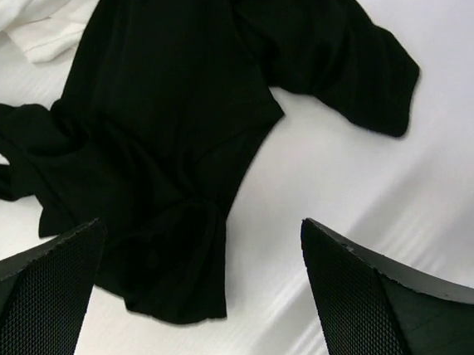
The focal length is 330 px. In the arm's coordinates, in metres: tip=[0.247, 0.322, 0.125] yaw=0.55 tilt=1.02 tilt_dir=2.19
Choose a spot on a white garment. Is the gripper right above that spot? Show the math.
White garment: pixel (43, 13)
Where the gripper would land: (213, 225)
Offset right in the picture ≈ -0.144 m
Offset up in the picture ≈ 0.175 m
Picture right, in the arm's axes = (cos(yaw), sin(yaw)) = (cos(0.55), sin(0.55)) = (0.853, 0.523)
Picture up, in the arm's axes = (-sin(yaw), cos(yaw)) = (-0.523, 0.853)
Move = offset right × picture right + offset up × picture up = -0.144 × (0.853, 0.523) + 0.175 × (-0.523, 0.853) = (-0.214, 0.074) m
Goal = tip + move = (0.247, 0.322) + (-0.214, 0.074) = (0.033, 0.396) m
Distance to move = √((-0.214)² + 0.074²) = 0.226 m
Lined up (within 0.02 m)? 0.226 ≥ 0.02, so no
